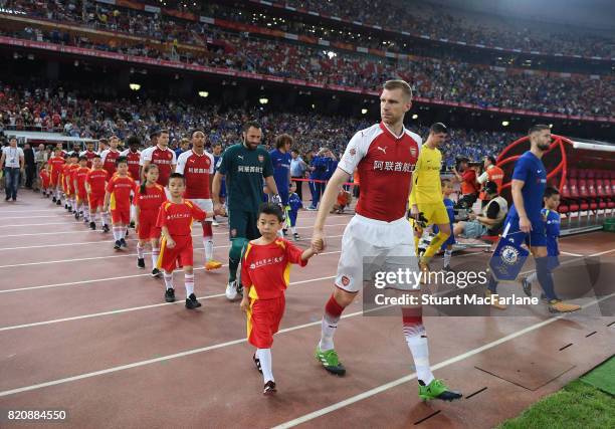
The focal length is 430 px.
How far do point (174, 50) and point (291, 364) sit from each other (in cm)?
3194

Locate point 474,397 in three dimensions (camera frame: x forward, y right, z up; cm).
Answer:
(340, 133, -146)

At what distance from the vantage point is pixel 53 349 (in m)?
4.10

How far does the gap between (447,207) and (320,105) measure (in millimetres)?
35321

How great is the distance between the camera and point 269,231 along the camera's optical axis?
3.51 m

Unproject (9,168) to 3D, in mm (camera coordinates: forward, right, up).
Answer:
(14906, -10404, 1614)

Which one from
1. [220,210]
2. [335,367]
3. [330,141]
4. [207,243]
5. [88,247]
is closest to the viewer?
[335,367]

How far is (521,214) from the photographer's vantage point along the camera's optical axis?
16.2 ft

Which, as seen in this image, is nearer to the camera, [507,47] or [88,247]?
[88,247]

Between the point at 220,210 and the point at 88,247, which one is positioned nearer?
the point at 220,210

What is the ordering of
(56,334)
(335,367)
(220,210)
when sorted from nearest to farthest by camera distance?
(335,367)
(56,334)
(220,210)

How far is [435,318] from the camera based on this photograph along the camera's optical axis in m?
5.12

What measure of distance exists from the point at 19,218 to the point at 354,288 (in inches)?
465

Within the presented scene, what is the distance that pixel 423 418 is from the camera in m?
3.11

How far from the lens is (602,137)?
4806 cm

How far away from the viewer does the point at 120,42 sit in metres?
31.4

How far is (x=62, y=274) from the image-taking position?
261 inches

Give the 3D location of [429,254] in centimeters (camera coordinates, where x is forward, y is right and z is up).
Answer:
(654, 187, -62)

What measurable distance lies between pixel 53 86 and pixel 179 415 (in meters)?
31.7

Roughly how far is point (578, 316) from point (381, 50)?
45634 mm

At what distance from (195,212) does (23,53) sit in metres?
28.4

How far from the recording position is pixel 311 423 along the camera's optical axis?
3.02 metres

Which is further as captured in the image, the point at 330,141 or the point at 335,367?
the point at 330,141
